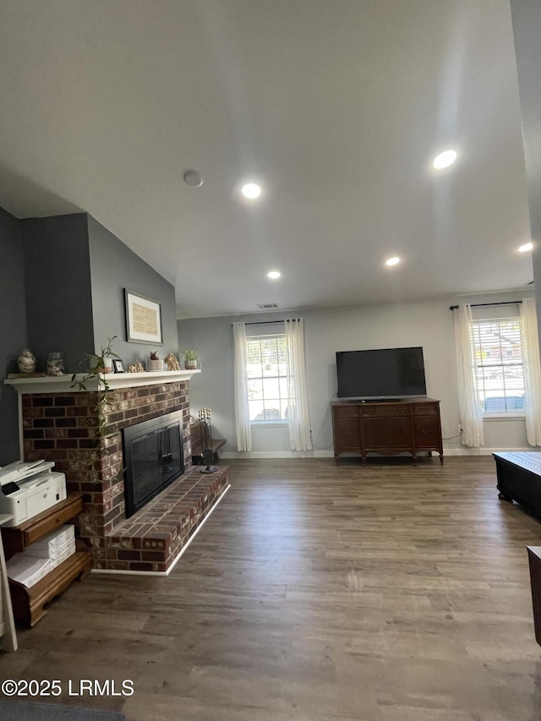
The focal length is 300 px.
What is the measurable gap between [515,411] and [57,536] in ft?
18.2

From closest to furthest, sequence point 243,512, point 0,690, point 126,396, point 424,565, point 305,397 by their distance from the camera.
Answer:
point 0,690, point 424,565, point 126,396, point 243,512, point 305,397

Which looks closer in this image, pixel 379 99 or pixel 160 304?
pixel 379 99

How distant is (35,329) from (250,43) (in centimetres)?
229

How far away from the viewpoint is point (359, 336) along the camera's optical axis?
4754 millimetres

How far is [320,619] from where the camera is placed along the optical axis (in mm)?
1681

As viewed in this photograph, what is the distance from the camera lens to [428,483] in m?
3.53

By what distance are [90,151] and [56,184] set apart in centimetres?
39

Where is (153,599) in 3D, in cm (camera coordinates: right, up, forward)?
(-74, -151, 190)

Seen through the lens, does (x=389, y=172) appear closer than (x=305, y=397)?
Yes

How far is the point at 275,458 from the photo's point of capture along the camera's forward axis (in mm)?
4871

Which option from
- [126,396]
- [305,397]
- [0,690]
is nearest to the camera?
[0,690]

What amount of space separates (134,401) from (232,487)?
69.1 inches

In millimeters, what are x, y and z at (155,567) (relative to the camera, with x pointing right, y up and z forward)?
(-824, -1479, 2148)

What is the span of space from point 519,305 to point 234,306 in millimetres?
4147

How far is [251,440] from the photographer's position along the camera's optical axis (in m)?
4.94

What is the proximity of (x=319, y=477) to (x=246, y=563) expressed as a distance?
1.91 m

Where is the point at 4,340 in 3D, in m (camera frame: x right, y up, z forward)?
(-1.89, 0.14, 2.14)

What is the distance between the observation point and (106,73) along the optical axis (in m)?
1.47

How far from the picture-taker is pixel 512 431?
172 inches

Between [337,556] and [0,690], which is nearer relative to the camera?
[0,690]

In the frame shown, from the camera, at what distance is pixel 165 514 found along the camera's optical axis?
2.52 m

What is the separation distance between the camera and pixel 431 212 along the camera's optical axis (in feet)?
8.71
